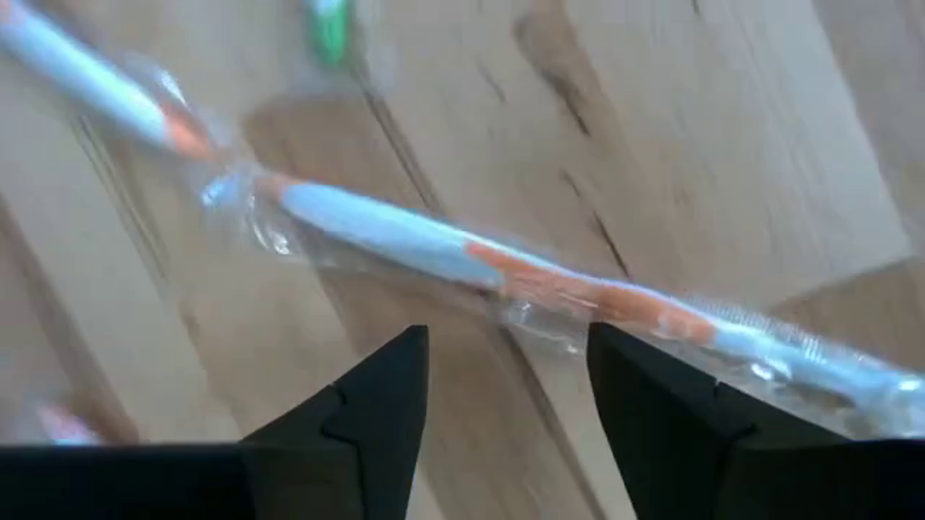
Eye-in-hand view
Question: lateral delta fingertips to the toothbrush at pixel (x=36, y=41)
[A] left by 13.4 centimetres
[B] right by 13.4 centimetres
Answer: [A] left by 13.4 centimetres

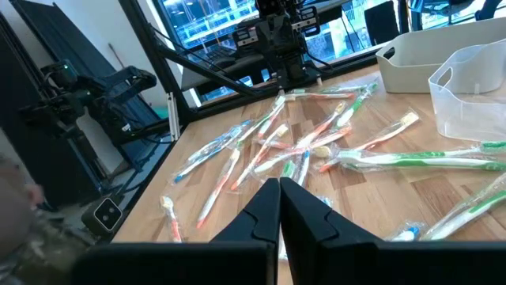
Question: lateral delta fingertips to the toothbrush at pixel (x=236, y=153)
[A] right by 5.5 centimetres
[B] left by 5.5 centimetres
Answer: [B] left by 5.5 centimetres

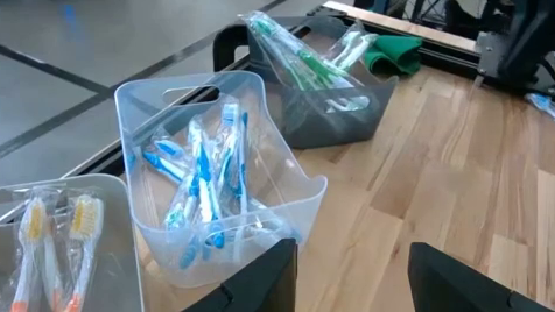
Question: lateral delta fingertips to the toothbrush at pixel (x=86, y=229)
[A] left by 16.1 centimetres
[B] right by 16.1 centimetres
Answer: [A] left by 16.1 centimetres

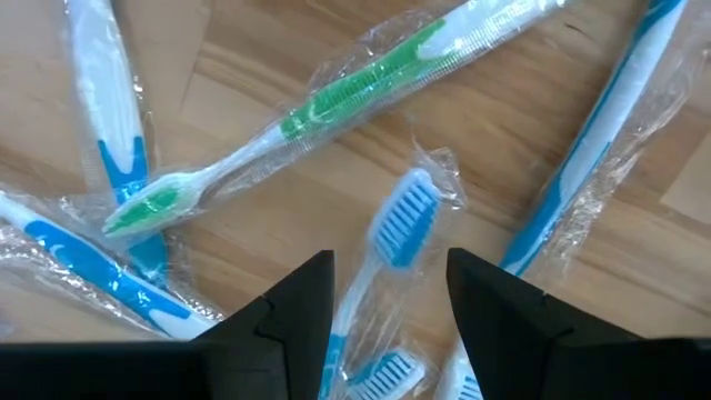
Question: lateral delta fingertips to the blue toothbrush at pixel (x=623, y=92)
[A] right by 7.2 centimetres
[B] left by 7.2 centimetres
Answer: [A] right by 7.2 centimetres

